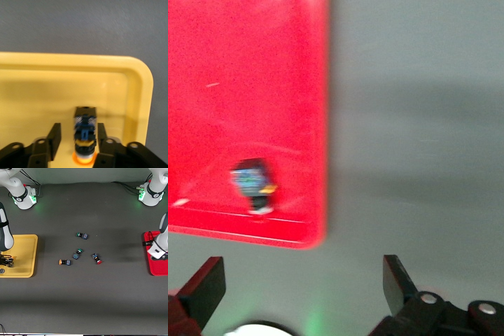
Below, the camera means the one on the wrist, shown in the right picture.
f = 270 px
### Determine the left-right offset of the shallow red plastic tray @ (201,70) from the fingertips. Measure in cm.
left: 12.4 centimetres

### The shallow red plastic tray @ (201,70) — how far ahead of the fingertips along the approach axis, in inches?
approx. 5.9 inches

